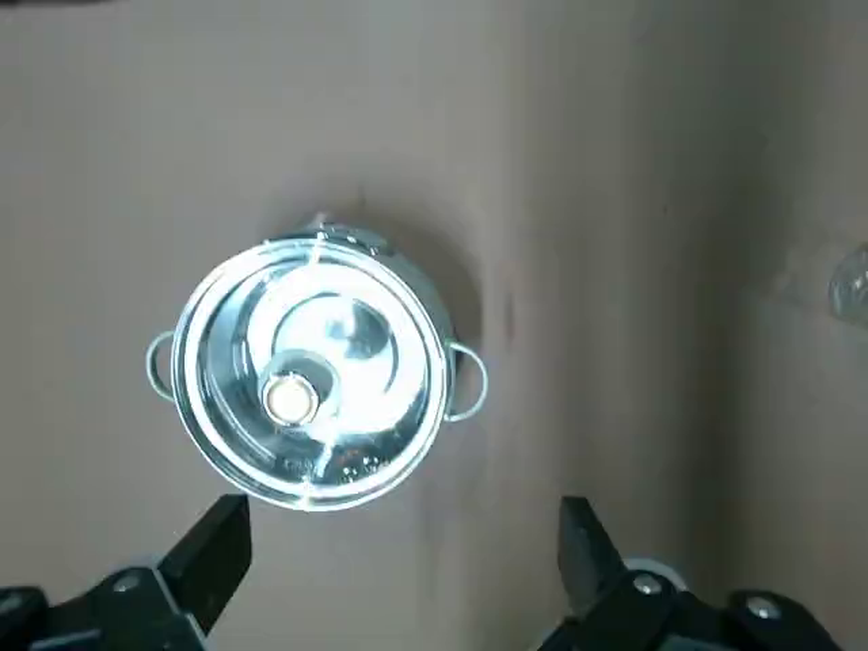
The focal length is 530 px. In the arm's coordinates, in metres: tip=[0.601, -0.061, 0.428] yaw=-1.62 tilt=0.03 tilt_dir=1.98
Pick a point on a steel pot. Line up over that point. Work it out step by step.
Steel pot: pixel (313, 375)
Where the gripper would land: (443, 338)
Offset right in the picture ≈ -0.104 m
Offset up in the picture ≈ -0.022 m
Picture right, in the arm's axes = (cos(yaw), sin(yaw)) = (cos(-1.62), sin(-1.62)) = (-0.049, -0.999)
Picture up, in the arm's axes = (-sin(yaw), cos(yaw)) = (0.999, -0.049)
Move = offset right × picture right + offset up × picture up = -0.104 × (-0.049, -0.999) + (-0.022) × (0.999, -0.049) = (-0.017, 0.105) m
Goal = tip + move = (0.601, -0.061) + (-0.017, 0.105) = (0.584, 0.044) m
Distance to move = √((-0.017)² + 0.105²) = 0.106 m
Lined up before moving (within 0.02 m)? 0.106 ≥ 0.02, so no
